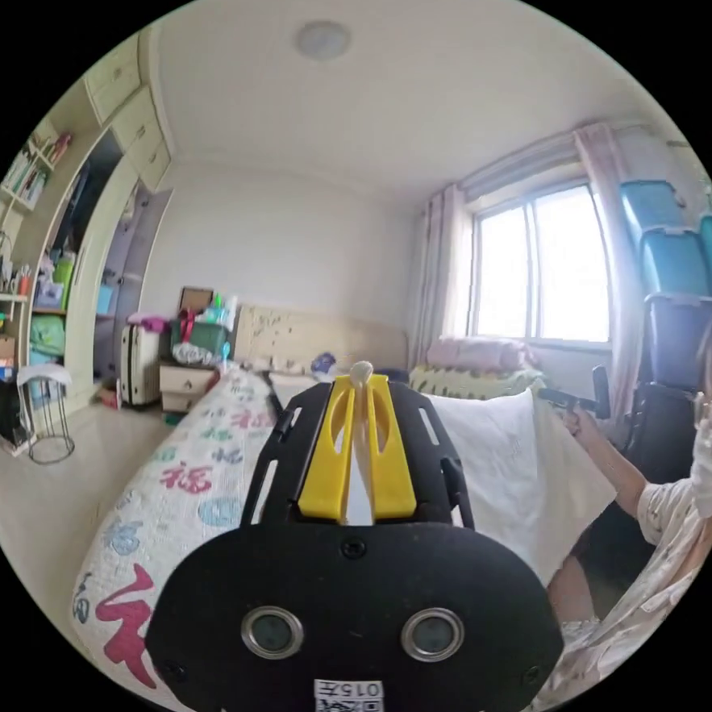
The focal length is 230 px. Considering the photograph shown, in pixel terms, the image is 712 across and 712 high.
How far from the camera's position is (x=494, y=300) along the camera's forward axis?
2.39 metres

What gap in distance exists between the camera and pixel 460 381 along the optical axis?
5.166 ft

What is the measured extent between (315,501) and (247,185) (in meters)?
3.69

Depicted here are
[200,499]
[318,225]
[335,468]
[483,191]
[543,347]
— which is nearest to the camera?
[335,468]

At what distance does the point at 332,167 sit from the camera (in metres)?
2.51

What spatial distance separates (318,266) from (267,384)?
1.84 meters

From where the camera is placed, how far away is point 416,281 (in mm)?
3173

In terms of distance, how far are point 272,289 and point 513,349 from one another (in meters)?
2.65

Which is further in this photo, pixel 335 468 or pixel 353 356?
pixel 353 356

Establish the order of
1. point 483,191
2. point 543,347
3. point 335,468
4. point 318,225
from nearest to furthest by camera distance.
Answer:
point 335,468
point 543,347
point 483,191
point 318,225

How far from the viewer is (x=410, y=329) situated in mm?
3221

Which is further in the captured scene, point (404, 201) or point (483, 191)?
point (404, 201)

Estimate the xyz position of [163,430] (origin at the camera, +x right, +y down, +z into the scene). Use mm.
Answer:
(-1673, 613, 1467)

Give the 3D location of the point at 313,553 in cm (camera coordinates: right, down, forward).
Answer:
(-1.1, 4.7, 4.1)

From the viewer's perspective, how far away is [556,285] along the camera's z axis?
1.65 metres

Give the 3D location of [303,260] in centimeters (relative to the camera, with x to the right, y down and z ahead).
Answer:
(-69.1, -126.5, 280.5)

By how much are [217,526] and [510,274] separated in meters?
3.08

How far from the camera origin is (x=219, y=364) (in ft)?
6.36

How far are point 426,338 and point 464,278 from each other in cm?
91.2

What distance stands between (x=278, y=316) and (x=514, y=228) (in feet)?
10.23

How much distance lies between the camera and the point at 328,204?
2854mm

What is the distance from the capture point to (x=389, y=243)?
3.23m

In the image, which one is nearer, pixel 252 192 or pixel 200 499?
pixel 200 499
